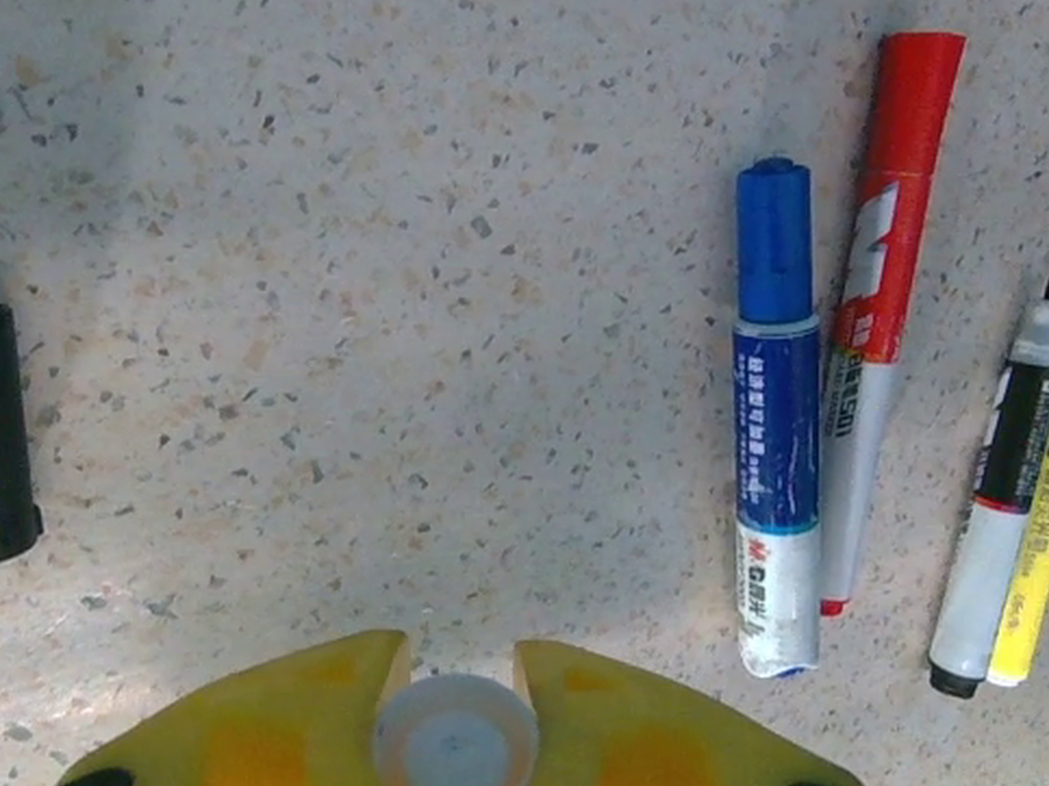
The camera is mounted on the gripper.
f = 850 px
The Euclidean distance from the blue pen at column 772, row 441 to the counter at column 402, row 181 measures 4 inches.
A ruler laid along the red pen at column 885, row 268 would read about 6 inches.
Out of the counter at column 402, row 181 and the blue pen at column 772, row 441, the one further from the camera is the blue pen.
